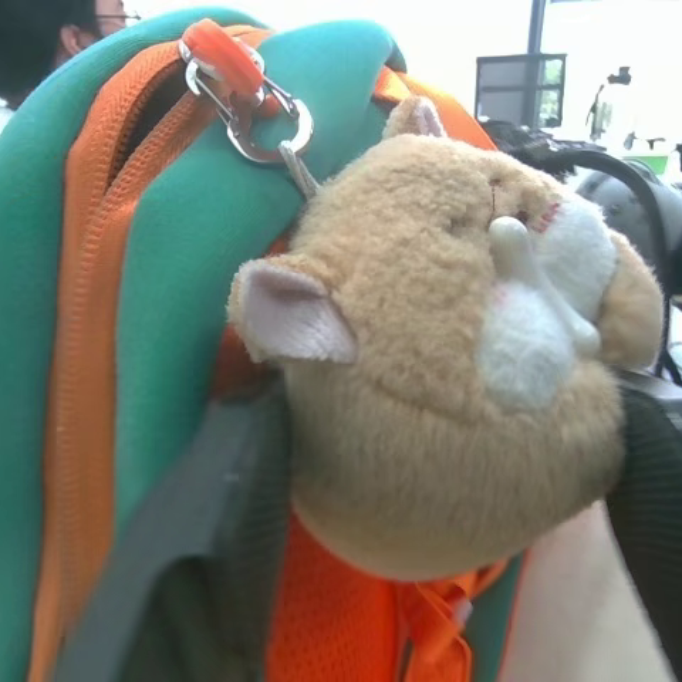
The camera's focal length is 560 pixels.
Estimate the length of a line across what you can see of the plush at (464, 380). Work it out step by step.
Real size ≈ 6.5 cm
Edges: (300, 219), (590, 504)
Apparent size = √((590 - 300)² + (504 - 219)²) = 407 px
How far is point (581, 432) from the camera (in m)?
0.08
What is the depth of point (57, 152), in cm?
10.5
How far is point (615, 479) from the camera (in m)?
0.08
